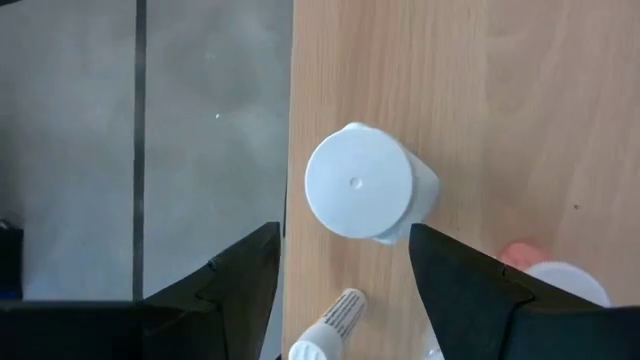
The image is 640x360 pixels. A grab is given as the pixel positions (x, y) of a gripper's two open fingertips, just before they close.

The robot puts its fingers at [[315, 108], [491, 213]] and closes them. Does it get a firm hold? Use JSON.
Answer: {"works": true}

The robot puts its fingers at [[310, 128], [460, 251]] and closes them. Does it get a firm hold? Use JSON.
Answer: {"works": true}

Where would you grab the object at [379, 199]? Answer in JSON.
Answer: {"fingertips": [[369, 106], [389, 263]]}

